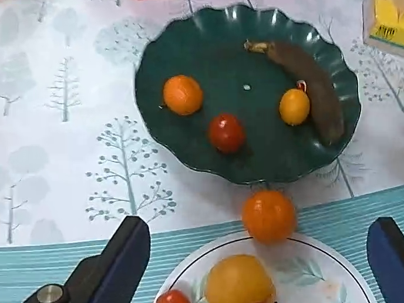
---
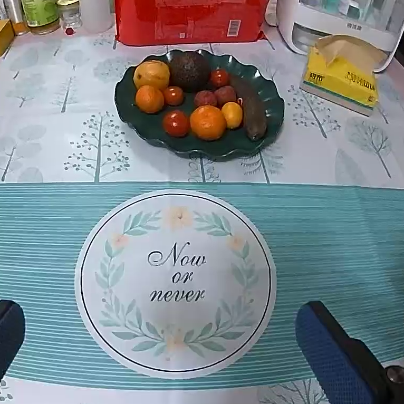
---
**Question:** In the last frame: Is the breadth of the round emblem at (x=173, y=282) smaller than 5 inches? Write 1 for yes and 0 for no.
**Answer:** 0

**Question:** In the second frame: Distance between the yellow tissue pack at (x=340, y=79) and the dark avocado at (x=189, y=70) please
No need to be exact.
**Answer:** It's about 10 inches.

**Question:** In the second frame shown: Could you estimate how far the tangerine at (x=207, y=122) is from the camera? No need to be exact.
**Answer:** Approximately 15 inches.

